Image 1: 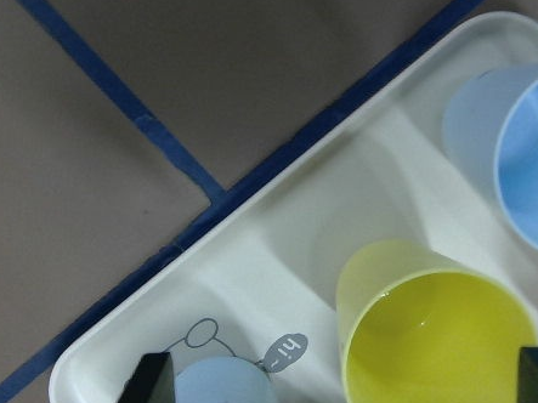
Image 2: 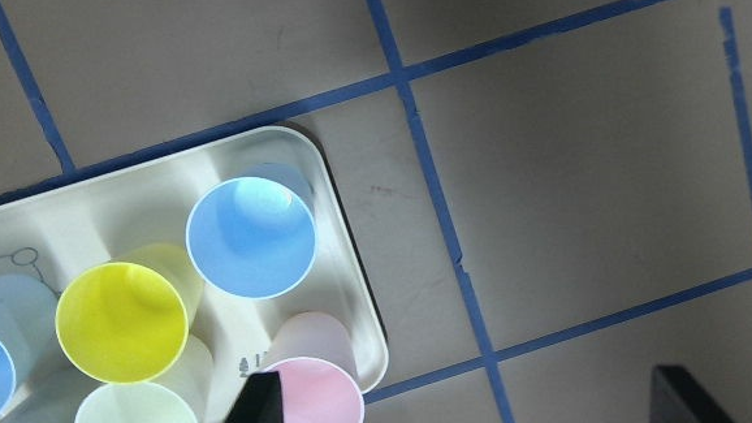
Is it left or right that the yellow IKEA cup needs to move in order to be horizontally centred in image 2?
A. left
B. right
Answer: B
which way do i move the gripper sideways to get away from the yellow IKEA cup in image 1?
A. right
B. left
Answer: B
